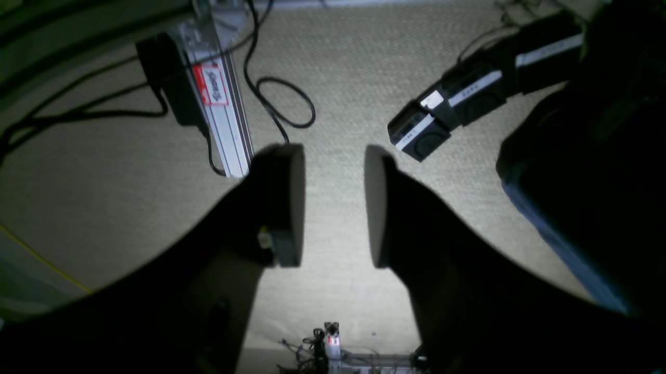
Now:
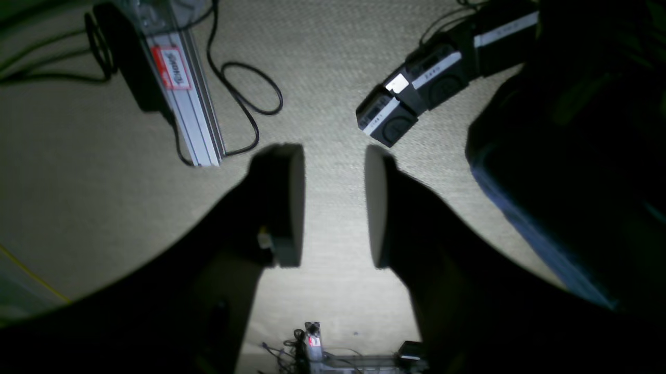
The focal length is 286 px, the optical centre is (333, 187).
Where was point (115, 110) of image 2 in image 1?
[151, 121]
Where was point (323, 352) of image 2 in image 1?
[342, 350]
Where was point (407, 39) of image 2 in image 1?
[445, 56]
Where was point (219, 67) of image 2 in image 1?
[255, 82]
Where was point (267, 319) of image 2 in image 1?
[288, 318]
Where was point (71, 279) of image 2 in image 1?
[104, 276]
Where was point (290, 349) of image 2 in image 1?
[309, 346]
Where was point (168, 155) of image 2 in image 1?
[201, 164]
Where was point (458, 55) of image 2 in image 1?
[498, 74]
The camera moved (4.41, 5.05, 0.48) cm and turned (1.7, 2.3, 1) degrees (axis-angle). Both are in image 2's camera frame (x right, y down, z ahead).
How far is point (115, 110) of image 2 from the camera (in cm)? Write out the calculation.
In image 1: (151, 121)
Lens distortion: small
Corrected for the turn = (151, 121) rotated by (-1.7, -2.3, -1) degrees = (135, 132)
Shift in y = 132 - 110 = 22 px
Pixels from centre = 132 - 187 = -55 px
Depth = (focal length * move down - pixels from centre * move ahead) / shift = (286 * 5.05 - (-55) * 0.48) / 22 = (1444.3 - (-26.4)) / 22 = 1470.7 / 22 = 66.9 cm
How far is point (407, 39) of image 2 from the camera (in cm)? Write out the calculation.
In image 1: (445, 56)
Lens distortion: small
Corrected for the turn = (445, 56) rotated by (-1.7, -2.3, -1) degrees = (428, 66)
Shift in y = 66 - 39 = 27 px
Pixels from centre = 66 - 187 = -121 px
Depth = (focal length * move down - pixels from centre * move ahead) / shift = (286 * 5.05 - (-121) * 0.48) / 27 = (1444.3 - (-58.08)) / 27 = 1502.38 / 27 = 55.6 cm
